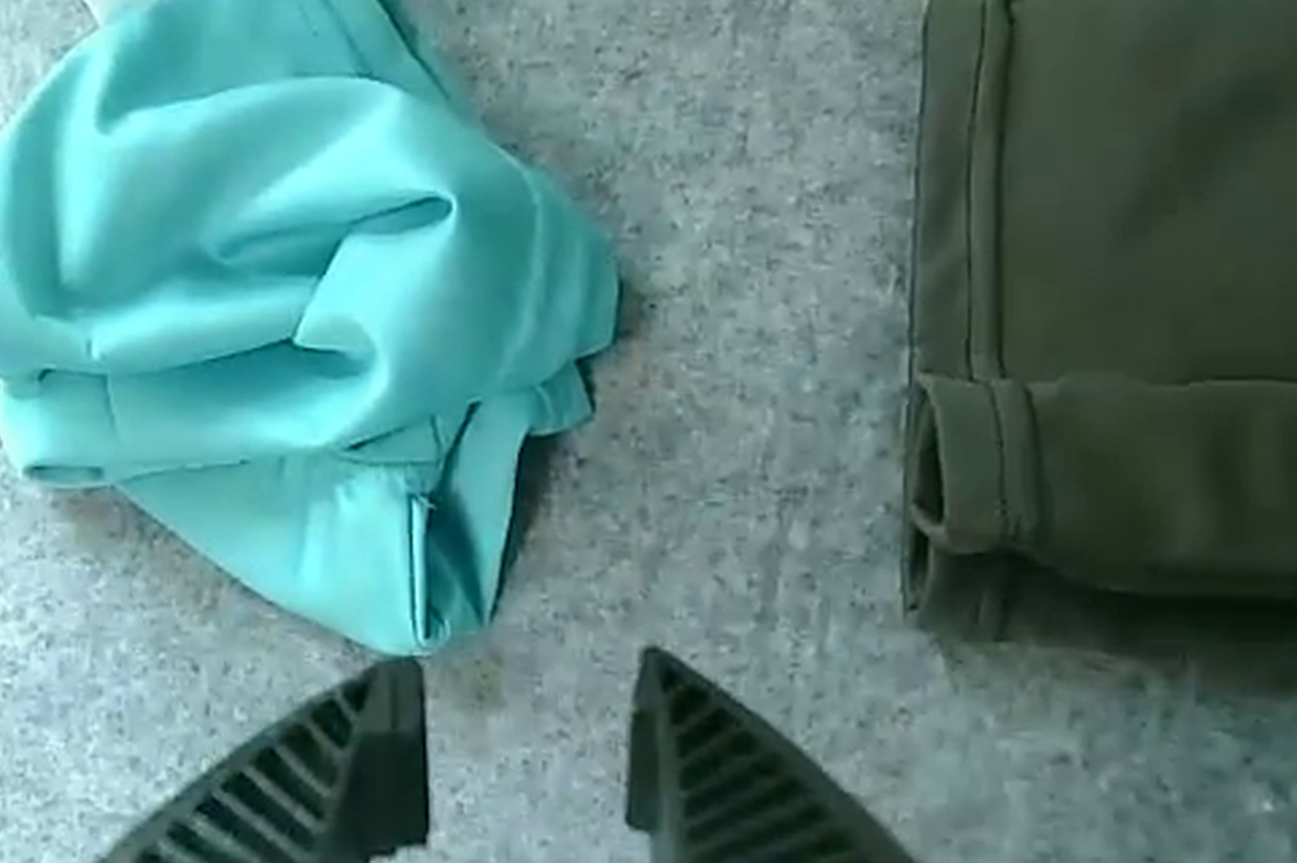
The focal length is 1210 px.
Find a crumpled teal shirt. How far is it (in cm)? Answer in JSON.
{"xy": [268, 249], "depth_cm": 28.5}
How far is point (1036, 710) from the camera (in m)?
0.268
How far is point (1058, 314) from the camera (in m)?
0.277
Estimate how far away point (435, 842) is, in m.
0.300
